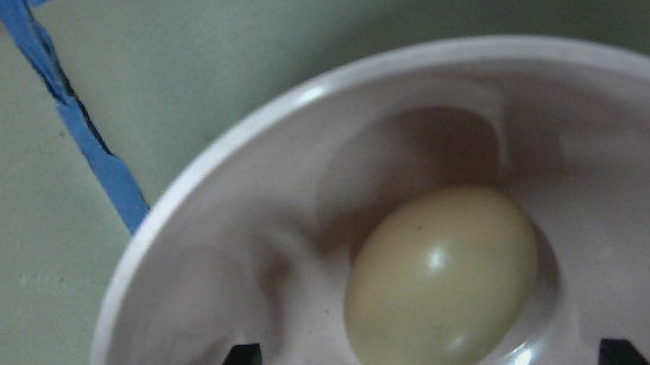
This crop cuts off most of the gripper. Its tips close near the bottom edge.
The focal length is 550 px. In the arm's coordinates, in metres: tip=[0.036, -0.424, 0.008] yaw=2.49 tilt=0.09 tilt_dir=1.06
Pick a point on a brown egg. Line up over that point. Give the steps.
Brown egg: pixel (440, 281)
Spot straight below the gripper: (426, 356)
Gap right in the picture: about 0.002 m
Gap up in the picture: about 0.034 m
Picture right, in the arm's axes = (cos(yaw), sin(yaw)) = (cos(2.49), sin(2.49)) = (-0.795, 0.606)
Picture up, in the arm's axes = (-sin(yaw), cos(yaw)) = (-0.606, -0.795)
Move = gap right * picture right + gap up * picture up = 0.002 * (-0.795, 0.606) + 0.034 * (-0.606, -0.795) = (-0.022, -0.026) m
Goal = tip + move = (0.036, -0.424) + (-0.022, -0.026) = (0.014, -0.450) m
Length of the move = sqrt((-0.022)^2 + (-0.026)^2) = 0.034 m
Lined up already (within 0.02 m)? 0.034 >= 0.02, so no
